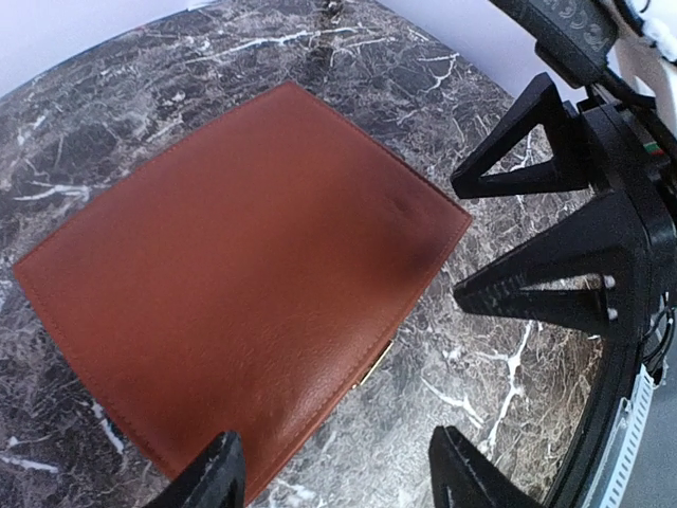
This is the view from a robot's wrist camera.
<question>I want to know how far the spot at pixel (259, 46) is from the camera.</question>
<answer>15.8 inches</answer>
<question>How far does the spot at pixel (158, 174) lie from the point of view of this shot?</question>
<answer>7.5 inches</answer>
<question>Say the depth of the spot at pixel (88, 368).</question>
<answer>5.4 inches</answer>
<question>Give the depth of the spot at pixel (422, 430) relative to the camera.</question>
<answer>9.8 inches</answer>
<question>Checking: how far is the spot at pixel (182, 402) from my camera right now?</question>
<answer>5.6 inches</answer>
